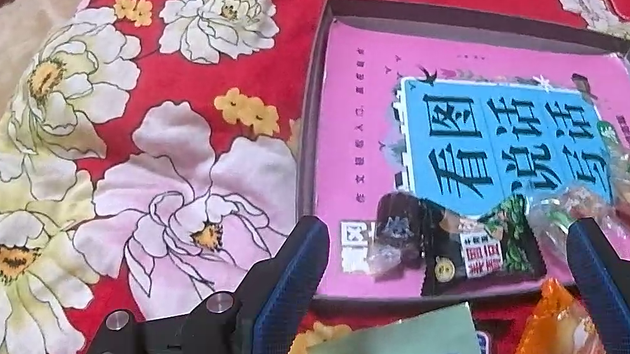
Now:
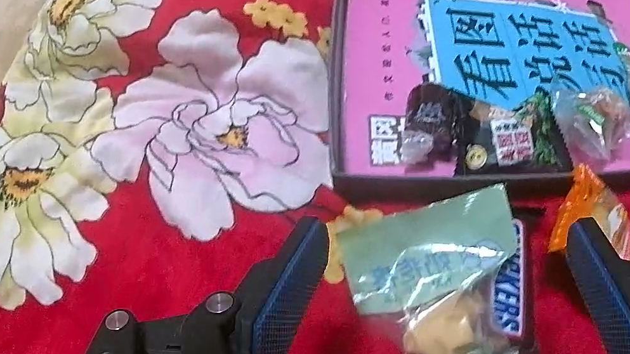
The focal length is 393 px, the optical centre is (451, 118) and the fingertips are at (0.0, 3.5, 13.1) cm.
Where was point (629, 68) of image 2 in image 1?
[611, 152]
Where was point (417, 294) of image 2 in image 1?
out of view
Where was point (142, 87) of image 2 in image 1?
[120, 173]
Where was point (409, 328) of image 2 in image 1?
out of view
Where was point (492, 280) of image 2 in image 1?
out of view
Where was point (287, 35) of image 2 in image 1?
[258, 133]
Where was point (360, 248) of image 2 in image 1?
out of view
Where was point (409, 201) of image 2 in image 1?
[377, 317]
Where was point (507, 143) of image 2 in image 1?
[476, 256]
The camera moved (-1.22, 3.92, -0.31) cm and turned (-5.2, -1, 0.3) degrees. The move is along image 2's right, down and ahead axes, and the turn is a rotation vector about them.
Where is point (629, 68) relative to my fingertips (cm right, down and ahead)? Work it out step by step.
In image 1: (611, 152)
Lens distortion: too large to triangulate
Estimated depth: about 30.0 cm
Right of the camera: about 14.7 cm
Down from the camera: about -4.2 cm
From the fingertips = (right, down, depth) - fingertips = (14.7, -4.2, 30.0) - (0.0, 3.5, 13.1) = (14.7, -7.7, 16.9) cm
Between the fingers? no
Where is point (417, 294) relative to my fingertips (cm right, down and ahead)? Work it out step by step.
In image 1: out of view, so can't triangulate
Estimated depth: about 15.2 cm
Right of the camera: about -1.4 cm
Down from the camera: about 7.3 cm
From the fingertips = (right, down, depth) - fingertips = (-1.4, 7.3, 15.2) - (0.0, 3.5, 13.1) = (-1.4, 3.8, 2.1) cm
Between the fingers? no
